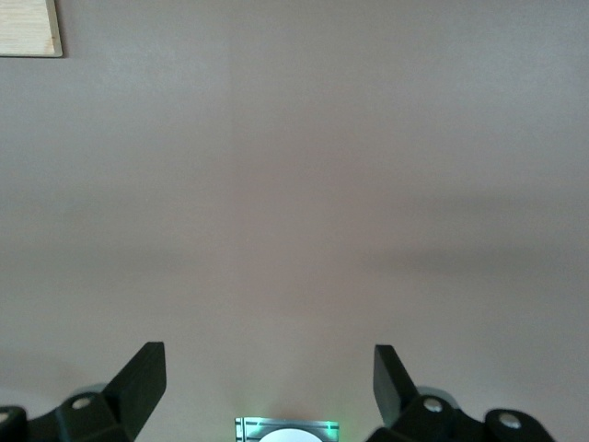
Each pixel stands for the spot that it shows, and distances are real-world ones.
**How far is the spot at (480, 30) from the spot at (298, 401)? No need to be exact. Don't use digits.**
Six hundred forty-eight millimetres

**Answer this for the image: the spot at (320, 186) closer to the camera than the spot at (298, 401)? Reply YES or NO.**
YES

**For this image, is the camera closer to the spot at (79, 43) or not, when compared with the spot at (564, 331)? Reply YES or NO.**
YES

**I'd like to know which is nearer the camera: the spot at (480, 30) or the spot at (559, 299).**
The spot at (480, 30)

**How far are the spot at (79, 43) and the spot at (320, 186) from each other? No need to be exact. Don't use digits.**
Three hundred ninety millimetres

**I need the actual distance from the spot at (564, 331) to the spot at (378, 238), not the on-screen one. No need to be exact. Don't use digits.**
Three hundred forty-nine millimetres

